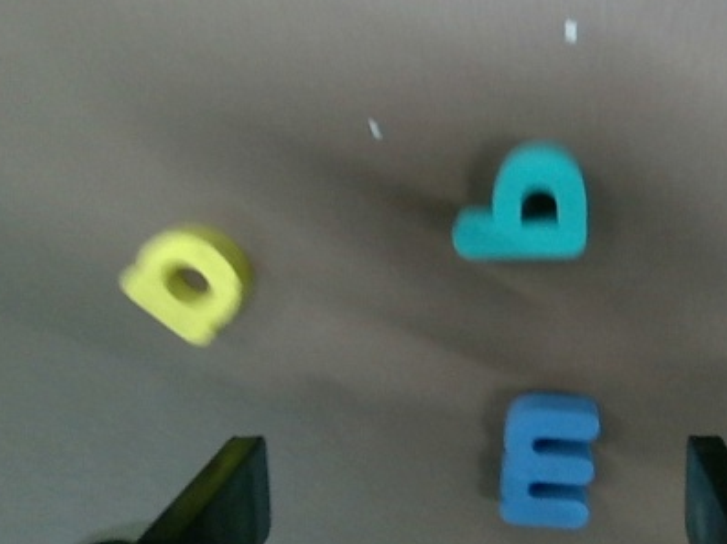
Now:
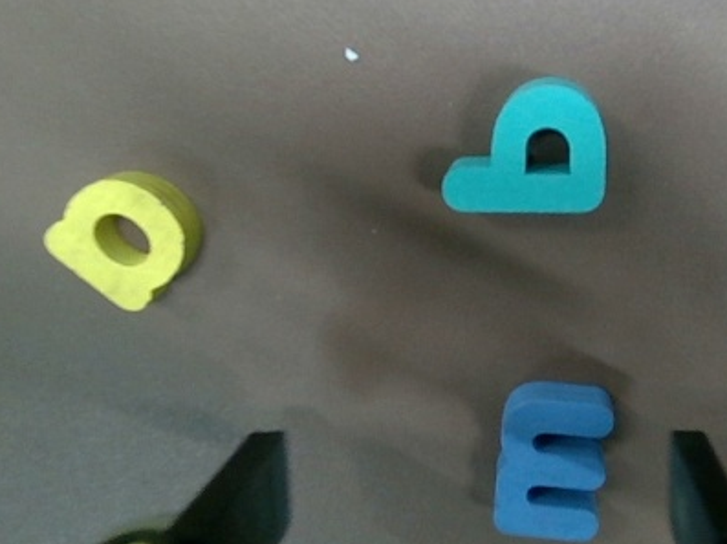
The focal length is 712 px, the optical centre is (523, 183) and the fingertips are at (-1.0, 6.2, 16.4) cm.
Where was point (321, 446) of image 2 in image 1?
[352, 451]
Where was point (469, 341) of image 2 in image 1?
[475, 360]
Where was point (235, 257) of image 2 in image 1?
[280, 297]
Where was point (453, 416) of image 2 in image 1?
[461, 424]
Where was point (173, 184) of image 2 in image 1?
[227, 237]
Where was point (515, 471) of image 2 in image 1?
[517, 470]
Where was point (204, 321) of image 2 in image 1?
[256, 352]
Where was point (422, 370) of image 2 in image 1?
[434, 386]
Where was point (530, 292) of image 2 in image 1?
[526, 320]
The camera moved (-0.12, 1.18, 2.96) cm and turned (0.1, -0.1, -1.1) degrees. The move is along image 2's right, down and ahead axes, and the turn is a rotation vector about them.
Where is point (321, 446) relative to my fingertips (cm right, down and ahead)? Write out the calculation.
Same point in image 1: (352, 451)
Lens distortion: small
Corrected for the turn = (352, 451) rotated by (-0.1, 0.1, 1.1) degrees = (348, 449)
Shift in x = 348 − 321 = 27 px
Pixels from centre = 348 − 523 = -175 px
Depth = (focal length × move right − pixels from centre × move ahead) / shift = (712 × (-0.12) − (-175) × 2.96) / 27 = (-85.44 − (-518)) / 27 = 432.56 / 27 = 16.0 cm
Right of the camera = (x − centre x) × depth / focal length = (321 − 523) × 16.0 / 712 = -4.5 cm
Down from the camera = (y − centre y) × depth / focal length = (446 − 183) × 16.0 / 712 = 5.9 cm
From the fingertips = (right, down, depth) − fingertips = (-4.5, 5.9, 16.0) − (-1.0, 6.2, 16.4) = (-3.5, -0.3, -0.4) cm
Between the fingers? maybe
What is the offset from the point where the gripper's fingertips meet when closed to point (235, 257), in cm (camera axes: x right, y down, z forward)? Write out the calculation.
Same point in image 1: (280, 297)
Lens distortion: small
Corrected for the turn = (280, 297) rotated by (-0.1, 0.1, 1.1) degrees = (279, 294)
Shift in x = 279 − 235 = 44 px
Pixels from centre = 279 − 523 = -244 px
Depth = (focal length × move right − pixels from centre × move ahead) / shift = (712 × (-0.12) − (-244) × 2.96) / 44 = (-85.44 − (-722.24)) / 44 = 636.8 / 44 = 14.5 cm
Right of the camera = (x − centre x) × depth / focal length = (235 − 523) × 14.5 / 712 = -5.9 cm
Down from the camera = (y − centre y) × depth / focal length = (257 − 183) × 14.5 / 712 = 1.5 cm
From the fingertips = (right, down, depth) − fingertips = (-5.9, 1.5, 14.5) − (-1.0, 6.2, 16.4) = (-4.9, -4.7, -1.9) cm
Between the fingers? no
